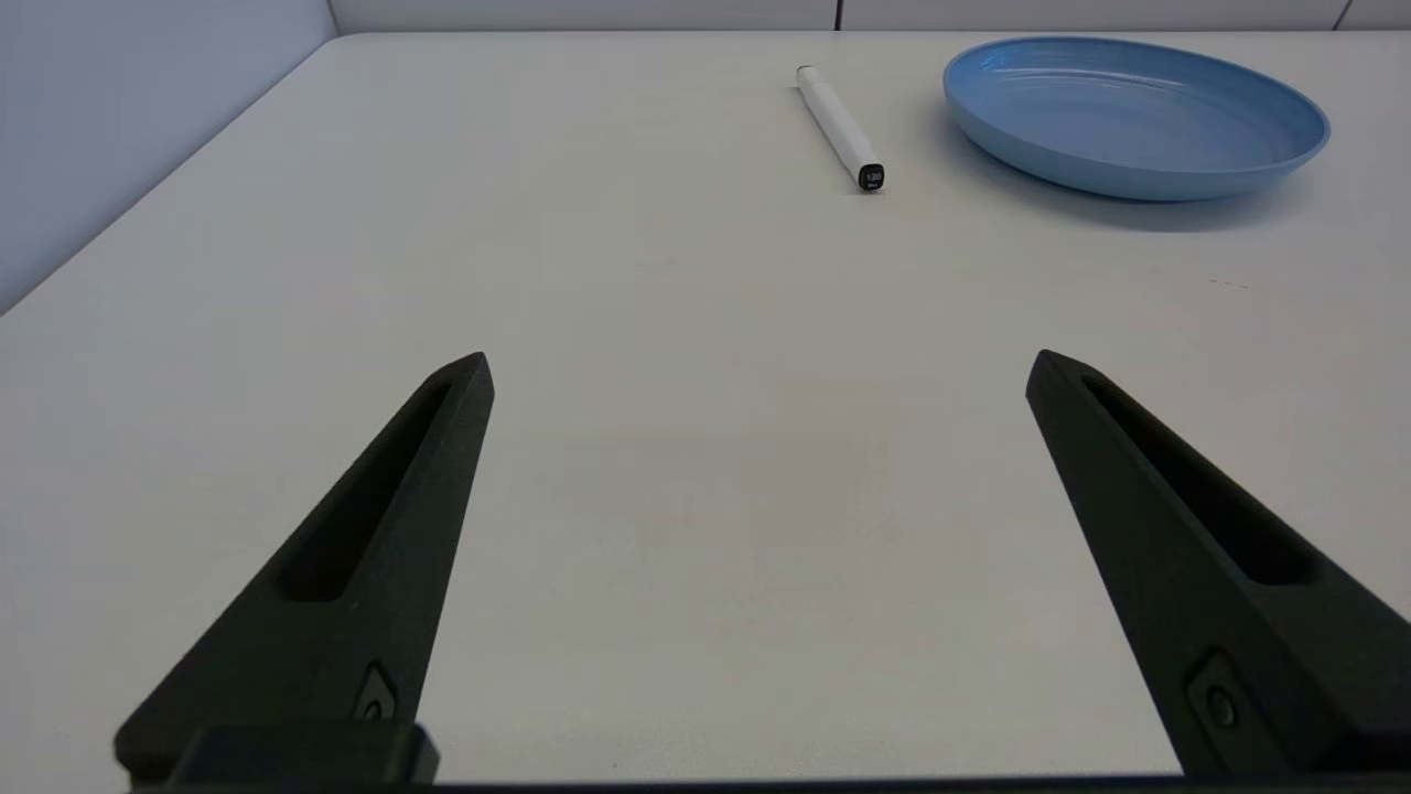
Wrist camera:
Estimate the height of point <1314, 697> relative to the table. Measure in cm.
Its height is 11.2 cm.

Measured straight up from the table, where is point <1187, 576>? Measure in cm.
It's 10.5 cm up.

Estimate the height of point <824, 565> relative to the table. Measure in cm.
It's 0.0 cm up.

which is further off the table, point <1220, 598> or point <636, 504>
Point <1220, 598> is higher.

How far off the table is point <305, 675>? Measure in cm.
Its height is 11.2 cm.

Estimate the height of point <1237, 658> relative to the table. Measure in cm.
It's 10.6 cm up.

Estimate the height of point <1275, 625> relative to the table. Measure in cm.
It's 11.2 cm up.

